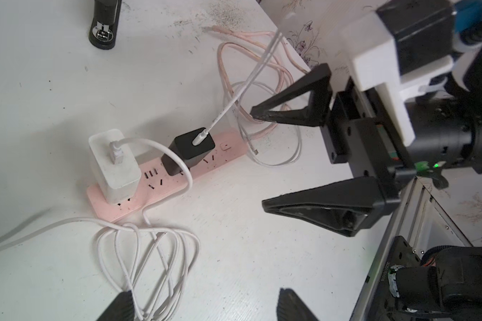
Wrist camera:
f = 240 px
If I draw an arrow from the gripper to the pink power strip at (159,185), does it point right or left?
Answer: left
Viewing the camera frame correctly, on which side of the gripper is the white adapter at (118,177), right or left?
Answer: left
